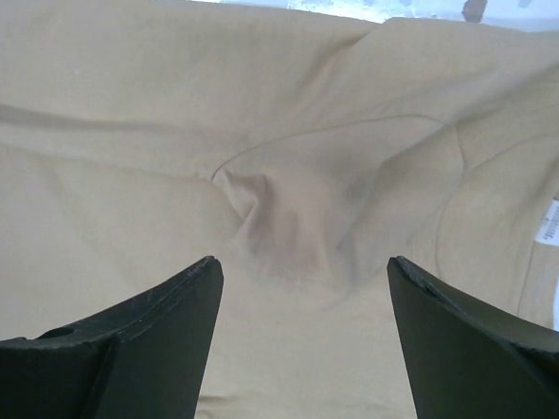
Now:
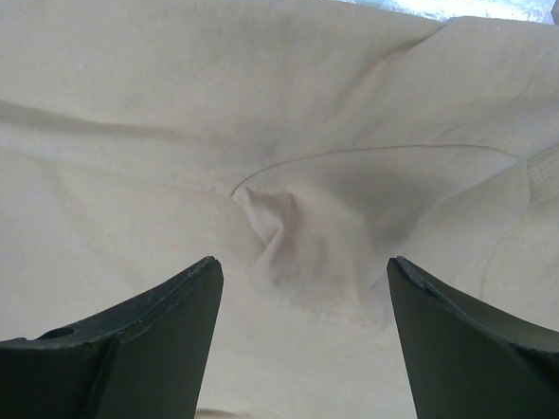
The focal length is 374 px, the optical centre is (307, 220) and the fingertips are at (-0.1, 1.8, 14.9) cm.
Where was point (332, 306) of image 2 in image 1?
[305, 274]
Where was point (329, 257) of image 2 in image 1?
[300, 229]
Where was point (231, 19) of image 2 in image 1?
[206, 26]
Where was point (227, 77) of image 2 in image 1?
[205, 75]
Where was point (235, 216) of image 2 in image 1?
[216, 197]
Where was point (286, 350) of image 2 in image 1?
[268, 322]
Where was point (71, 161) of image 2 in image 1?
[69, 155]
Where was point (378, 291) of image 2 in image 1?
[342, 252]
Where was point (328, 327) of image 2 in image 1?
[303, 295]
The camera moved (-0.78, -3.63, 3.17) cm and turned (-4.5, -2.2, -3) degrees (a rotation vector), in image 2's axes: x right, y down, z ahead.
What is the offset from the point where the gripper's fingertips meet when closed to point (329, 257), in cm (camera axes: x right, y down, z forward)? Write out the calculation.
In image 1: (300, 229)
Lens distortion: small
With the camera's turn undone = (300, 229) rotated by (4.5, 2.2, 3) degrees = (315, 200)
Disparity in y = 200 − 257 = -57 px
Pixels from centre = 200 − 220 = -20 px
Depth = (focal length × move down − pixels from centre × move ahead) / disparity = (374 × (-3.63) − (-20) × 3.17) / (-57) = (-1357.62 − (-63.4)) / (-57) = -1294.22 / (-57) = 22.7 cm
Right of the camera = (x − centre x) × depth / focal length = (329 − 307) × 22.7 / 374 = 1.3 cm
Down from the camera = (y − centre y) × depth / focal length = (257 − 220) × 22.7 / 374 = 2.2 cm
Offset = (right, down, depth) − fingertips = (1.3, 2.2, 22.7) − (-0.1, 1.8, 14.9) = (1.4, 0.4, 7.8) cm
Is that point where the fingertips would close? no
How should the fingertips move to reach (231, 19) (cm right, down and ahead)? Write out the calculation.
In image 1: (206, 26)
Lens distortion: small
With the camera's turn undone = (206, 26) rotated by (4.5, 2.2, 3) degrees = (228, -16)
Disparity in y = -16 − 19 = -35 px
Pixels from centre = -16 − 220 = -236 px
Depth = (focal length × move down − pixels from centre × move ahead) / disparity = (374 × (-3.63) − (-236) × 3.17) / (-35) = (-1357.62 − (-748.12)) / (-35) = -609.5 / (-35) = 17.4 cm
Right of the camera = (x − centre x) × depth / focal length = (231 − 307) × 17.4 / 374 = -3.5 cm
Down from the camera = (y − centre y) × depth / focal length = (19 − 220) × 17.4 / 374 = -9.4 cm
Offset = (right, down, depth) − fingertips = (-3.5, -9.4, 17.4) − (-0.1, 1.8, 14.9) = (-3.4, -11.2, 2.5) cm
Is that point where the fingertips would close? no
